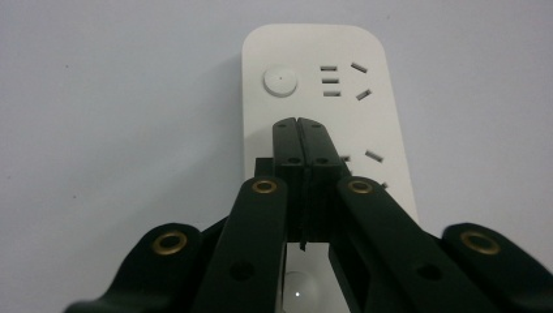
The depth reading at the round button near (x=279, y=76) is 13 centimeters.
